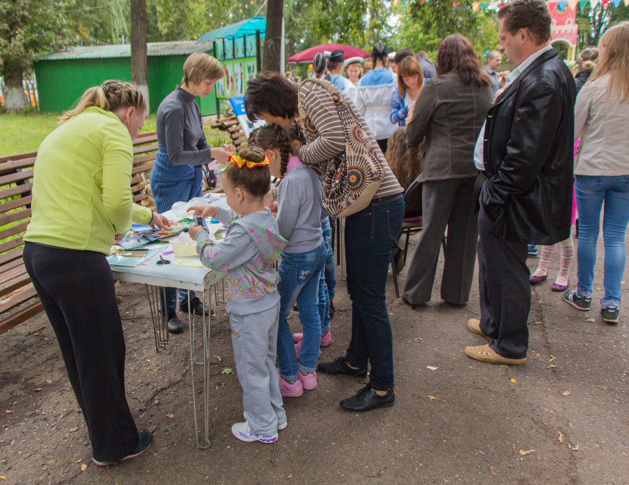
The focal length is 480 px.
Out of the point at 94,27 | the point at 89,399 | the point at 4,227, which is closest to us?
the point at 89,399

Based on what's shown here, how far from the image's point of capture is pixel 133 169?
15.3ft

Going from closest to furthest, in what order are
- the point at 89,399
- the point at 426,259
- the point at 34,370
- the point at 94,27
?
the point at 89,399 → the point at 34,370 → the point at 426,259 → the point at 94,27

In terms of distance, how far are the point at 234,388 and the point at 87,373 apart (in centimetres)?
99

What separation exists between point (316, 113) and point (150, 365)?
6.37ft

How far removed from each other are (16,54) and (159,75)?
5.85m

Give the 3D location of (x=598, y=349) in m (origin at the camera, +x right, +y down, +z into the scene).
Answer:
(1.94, 0.73, 3.30)

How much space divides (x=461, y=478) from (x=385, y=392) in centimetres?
60

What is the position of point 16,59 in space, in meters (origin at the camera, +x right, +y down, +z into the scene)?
(-12.73, -7.82, 20.61)

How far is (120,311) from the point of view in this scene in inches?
150

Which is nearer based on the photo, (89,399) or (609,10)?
(89,399)

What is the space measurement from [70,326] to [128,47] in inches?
953

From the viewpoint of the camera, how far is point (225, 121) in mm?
6641

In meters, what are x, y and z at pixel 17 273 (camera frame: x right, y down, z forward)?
(-1.91, 0.20, 3.10)

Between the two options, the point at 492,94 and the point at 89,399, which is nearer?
the point at 89,399

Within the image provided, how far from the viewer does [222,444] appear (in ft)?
7.84

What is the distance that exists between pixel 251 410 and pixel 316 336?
23.2 inches

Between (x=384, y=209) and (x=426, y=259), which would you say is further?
(x=426, y=259)

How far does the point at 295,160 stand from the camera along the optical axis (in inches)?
97.0

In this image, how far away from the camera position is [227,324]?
366 cm

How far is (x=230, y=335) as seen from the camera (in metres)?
3.50

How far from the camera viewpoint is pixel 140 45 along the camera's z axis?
1405 centimetres

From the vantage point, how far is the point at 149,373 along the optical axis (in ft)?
9.90
